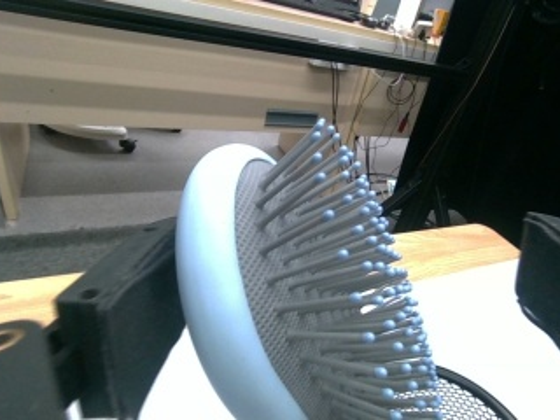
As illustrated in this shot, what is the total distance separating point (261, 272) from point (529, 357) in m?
0.36

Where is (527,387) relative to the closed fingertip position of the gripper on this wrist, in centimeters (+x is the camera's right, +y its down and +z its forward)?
(18.2, 13.8, 17.8)

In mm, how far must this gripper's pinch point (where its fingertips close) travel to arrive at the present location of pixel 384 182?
1804

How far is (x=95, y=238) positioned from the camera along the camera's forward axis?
1257 mm

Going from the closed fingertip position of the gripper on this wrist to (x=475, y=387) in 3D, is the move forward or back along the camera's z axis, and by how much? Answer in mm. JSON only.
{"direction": "forward", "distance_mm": 56}

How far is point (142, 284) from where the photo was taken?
6.8 cm

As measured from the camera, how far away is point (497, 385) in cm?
28.7

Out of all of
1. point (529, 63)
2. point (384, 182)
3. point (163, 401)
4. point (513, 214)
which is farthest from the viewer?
point (384, 182)

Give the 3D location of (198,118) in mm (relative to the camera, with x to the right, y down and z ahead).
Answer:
(-271, -312, 1318)

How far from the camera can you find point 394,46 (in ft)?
4.58

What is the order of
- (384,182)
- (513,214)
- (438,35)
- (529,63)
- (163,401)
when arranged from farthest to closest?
1. (384,182)
2. (438,35)
3. (513,214)
4. (529,63)
5. (163,401)

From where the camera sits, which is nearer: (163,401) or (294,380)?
(294,380)

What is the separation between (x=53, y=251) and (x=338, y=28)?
3.749ft

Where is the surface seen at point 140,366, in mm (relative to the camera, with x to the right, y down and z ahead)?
(-24, 27, 68)

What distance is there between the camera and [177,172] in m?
1.69

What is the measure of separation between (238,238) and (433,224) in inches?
59.63

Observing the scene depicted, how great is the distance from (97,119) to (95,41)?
234 millimetres

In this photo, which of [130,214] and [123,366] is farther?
[130,214]

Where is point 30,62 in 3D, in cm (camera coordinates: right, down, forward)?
(-64.6, -38.7, 105.4)

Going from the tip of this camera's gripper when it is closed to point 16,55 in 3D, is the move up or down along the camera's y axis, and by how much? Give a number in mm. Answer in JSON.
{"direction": "up", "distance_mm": 404}

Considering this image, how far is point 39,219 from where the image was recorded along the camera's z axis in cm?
128.1

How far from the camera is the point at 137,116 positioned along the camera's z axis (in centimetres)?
124.4

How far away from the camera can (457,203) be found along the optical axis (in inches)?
57.67

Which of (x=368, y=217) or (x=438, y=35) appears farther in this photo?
(x=438, y=35)

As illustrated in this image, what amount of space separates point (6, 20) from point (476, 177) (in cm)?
153.7

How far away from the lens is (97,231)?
1.28 metres

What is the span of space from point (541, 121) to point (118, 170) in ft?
5.25
